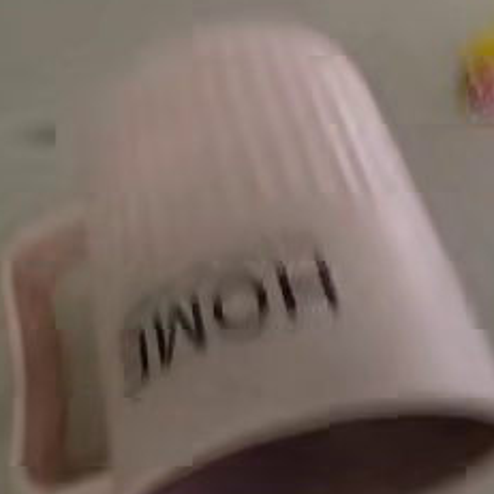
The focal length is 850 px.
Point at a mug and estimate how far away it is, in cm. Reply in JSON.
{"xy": [304, 388], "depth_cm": 14.1}
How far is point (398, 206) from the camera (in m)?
0.17
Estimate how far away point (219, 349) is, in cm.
14.8
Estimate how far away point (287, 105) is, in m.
0.18
